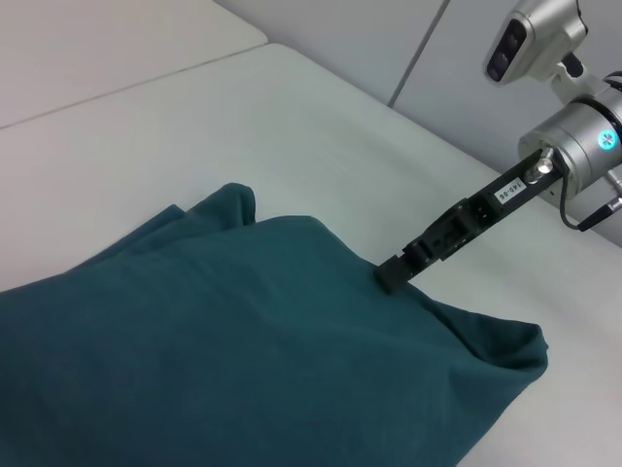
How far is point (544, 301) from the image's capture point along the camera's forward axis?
563mm

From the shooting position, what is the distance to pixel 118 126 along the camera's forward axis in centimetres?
49.6

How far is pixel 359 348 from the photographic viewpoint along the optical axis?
40.6cm

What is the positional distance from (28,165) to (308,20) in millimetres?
488

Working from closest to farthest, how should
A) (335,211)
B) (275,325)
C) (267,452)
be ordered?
(267,452) → (275,325) → (335,211)

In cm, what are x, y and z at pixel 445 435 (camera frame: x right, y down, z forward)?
(9.0, 12.6, 37.9)

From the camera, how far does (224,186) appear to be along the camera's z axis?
48.6 cm

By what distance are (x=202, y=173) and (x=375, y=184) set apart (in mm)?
194

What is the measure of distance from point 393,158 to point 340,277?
25.9cm

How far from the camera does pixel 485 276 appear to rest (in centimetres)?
55.3

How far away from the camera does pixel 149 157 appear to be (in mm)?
482

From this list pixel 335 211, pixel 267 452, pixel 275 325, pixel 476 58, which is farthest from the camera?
pixel 476 58

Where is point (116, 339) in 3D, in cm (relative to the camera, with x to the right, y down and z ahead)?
(-10.6, 5.7, 33.4)

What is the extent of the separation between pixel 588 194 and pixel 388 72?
0.296 metres

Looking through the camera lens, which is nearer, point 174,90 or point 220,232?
point 220,232

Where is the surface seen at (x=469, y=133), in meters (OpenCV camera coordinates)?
(0.215, -0.134, 0.772)

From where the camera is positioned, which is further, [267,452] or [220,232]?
[220,232]

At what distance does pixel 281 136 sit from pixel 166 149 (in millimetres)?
141

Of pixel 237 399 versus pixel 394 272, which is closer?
pixel 237 399

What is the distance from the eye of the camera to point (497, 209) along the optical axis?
444 mm

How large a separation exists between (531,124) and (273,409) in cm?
55.1

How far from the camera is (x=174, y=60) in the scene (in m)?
0.635

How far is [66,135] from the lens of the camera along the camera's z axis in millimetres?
459
